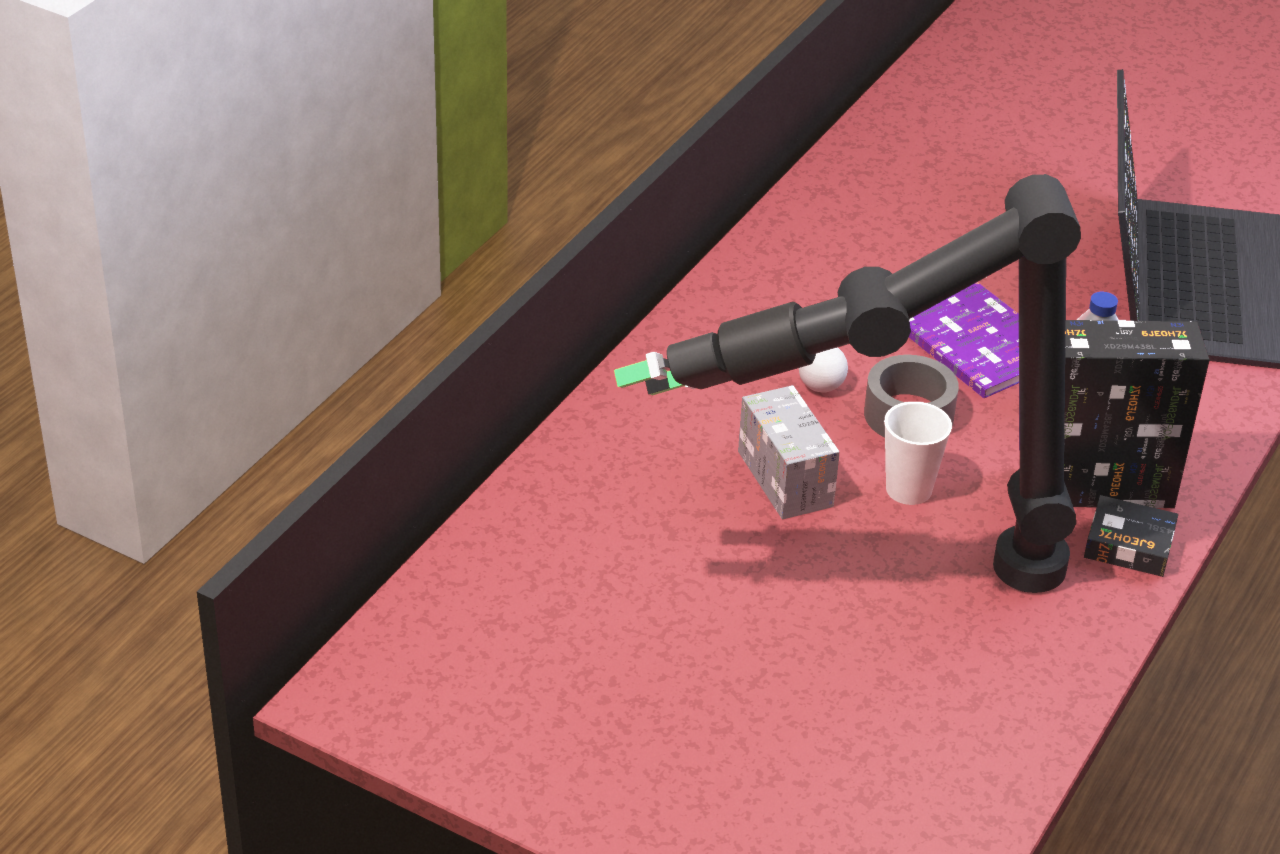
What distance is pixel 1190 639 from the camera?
3.719m

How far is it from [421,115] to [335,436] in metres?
0.565

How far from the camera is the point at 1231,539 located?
390.2cm

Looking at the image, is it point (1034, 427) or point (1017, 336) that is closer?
point (1034, 427)

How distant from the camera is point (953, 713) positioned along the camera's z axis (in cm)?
236.8

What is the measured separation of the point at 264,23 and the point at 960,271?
1.649 m

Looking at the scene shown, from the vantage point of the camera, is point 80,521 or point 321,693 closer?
point 321,693

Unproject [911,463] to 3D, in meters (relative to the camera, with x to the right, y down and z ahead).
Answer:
(0.292, 0.039, 2.560)

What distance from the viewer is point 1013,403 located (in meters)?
2.749

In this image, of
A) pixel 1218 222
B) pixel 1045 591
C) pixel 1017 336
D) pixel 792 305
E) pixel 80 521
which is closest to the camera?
pixel 792 305

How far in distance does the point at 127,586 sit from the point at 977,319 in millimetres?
1547

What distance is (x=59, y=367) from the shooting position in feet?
11.784

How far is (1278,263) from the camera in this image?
2960mm

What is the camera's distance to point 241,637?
2.311 m

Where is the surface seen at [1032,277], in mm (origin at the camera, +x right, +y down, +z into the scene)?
(372, -142, 2257)

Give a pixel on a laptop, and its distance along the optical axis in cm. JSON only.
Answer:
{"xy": [1200, 265], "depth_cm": 294.9}

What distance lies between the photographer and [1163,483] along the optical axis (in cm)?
259.2

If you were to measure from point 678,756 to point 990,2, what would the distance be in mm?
1557
